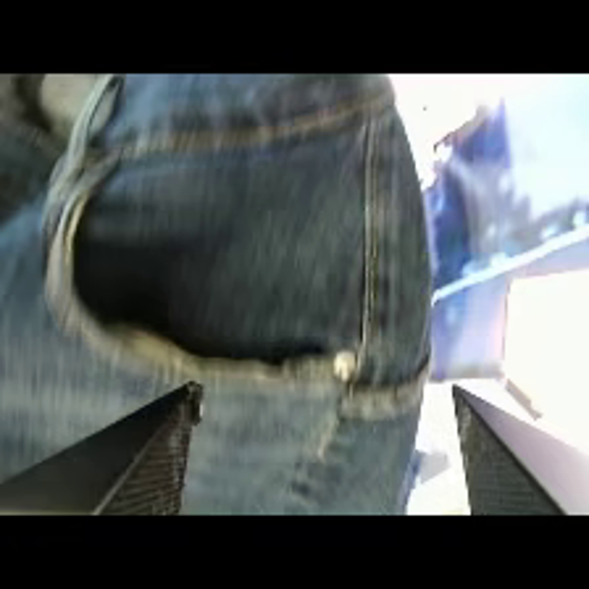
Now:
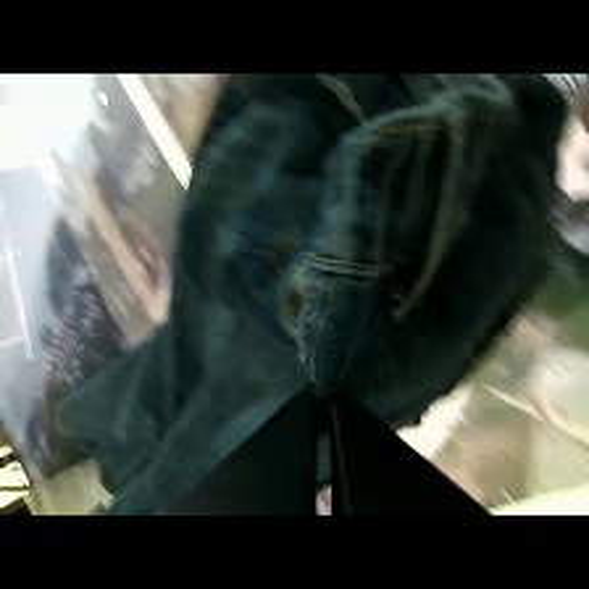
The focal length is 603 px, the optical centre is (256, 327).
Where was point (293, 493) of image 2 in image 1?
on the gripper
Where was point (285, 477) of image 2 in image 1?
on the gripper
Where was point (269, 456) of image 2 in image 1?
on the gripper
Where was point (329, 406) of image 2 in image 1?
on the gripper
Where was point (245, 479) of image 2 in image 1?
on the gripper
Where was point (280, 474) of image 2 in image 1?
on the gripper
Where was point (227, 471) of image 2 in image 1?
on the gripper
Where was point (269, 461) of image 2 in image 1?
on the gripper
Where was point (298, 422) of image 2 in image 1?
on the gripper
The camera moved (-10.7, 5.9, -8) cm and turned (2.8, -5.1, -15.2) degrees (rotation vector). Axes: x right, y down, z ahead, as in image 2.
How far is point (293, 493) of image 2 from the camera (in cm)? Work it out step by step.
Same point in image 1: it moves with the camera, so can't triangulate
Estimated depth ≈ 11.2 cm
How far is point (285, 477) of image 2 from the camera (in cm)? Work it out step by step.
Same point in image 1: it moves with the camera, so can't triangulate
Estimated depth ≈ 11.3 cm
